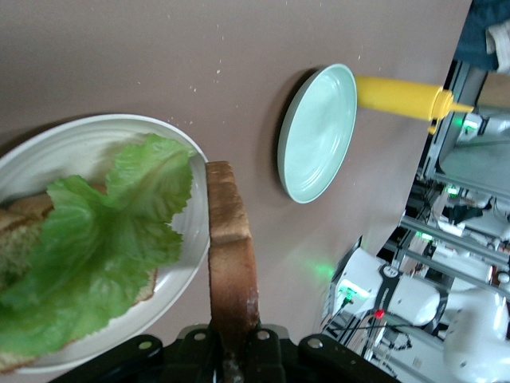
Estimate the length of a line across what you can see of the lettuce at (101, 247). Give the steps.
Physical size ≈ 16.7 cm
Opposite edges: (54, 351), (153, 135)
Apparent size = √((153 - 54)² + (351 - 135)²) = 238 px
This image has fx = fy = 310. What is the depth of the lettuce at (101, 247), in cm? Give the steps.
Distance from the camera = focal length × physical size / apparent size = 310 × 16.7 / 238 = 21.8 cm
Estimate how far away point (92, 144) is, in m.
0.21
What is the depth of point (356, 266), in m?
0.88
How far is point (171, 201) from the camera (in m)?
0.23
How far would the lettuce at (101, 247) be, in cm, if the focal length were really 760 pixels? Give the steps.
Distance from the camera = focal length × physical size / apparent size = 760 × 16.7 / 238 = 53.3 cm
